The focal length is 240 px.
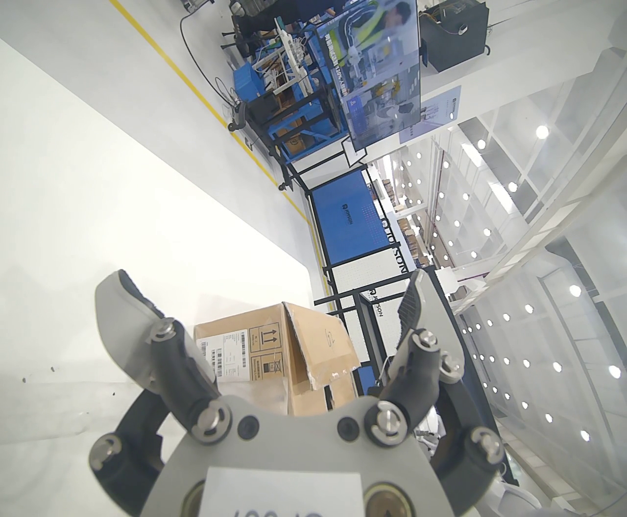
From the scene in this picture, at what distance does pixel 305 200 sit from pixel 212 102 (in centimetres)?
213.8

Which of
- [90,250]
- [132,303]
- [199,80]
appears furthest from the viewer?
[199,80]

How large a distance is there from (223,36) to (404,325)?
4155 mm

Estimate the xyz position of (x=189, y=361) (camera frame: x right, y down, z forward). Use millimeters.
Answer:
(-34, 31, 72)

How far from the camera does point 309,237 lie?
3.53 m

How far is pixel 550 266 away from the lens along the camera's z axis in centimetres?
365.8

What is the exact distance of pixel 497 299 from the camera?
490.4 centimetres

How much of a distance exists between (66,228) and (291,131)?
9.683 feet

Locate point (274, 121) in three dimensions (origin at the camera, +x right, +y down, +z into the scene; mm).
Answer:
(-277, -1531, 2510)

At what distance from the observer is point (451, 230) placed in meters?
5.38

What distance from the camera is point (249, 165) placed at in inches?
94.42

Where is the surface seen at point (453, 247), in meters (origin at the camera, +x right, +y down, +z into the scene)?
(3.528, -0.351, 5.275)

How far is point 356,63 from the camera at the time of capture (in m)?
2.15

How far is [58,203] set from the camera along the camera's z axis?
246 millimetres

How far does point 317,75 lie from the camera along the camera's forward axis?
2.84 m

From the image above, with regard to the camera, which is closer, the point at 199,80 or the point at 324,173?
the point at 199,80

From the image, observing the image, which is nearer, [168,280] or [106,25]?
[168,280]

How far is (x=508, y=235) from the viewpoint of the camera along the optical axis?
3954 mm

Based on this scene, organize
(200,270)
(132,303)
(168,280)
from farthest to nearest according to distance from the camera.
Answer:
(200,270) > (168,280) > (132,303)

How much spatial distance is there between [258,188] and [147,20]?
4.946ft

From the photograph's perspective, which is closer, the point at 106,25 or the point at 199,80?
the point at 106,25

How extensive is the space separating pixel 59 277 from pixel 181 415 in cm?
27.5

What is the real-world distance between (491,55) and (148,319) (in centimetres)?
453.1
